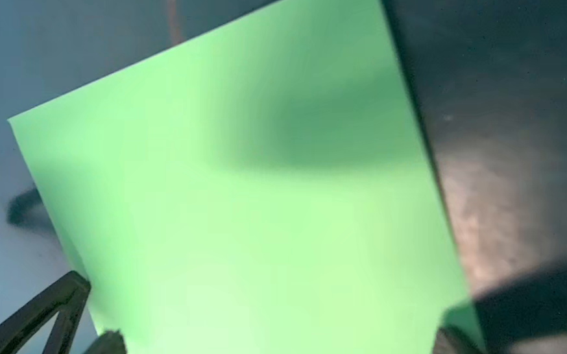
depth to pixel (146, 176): 14.3 centimetres
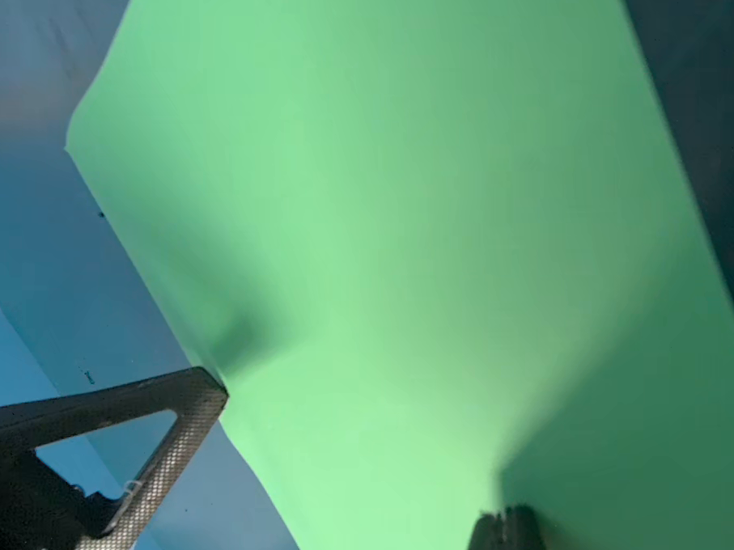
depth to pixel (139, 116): 13.2 centimetres
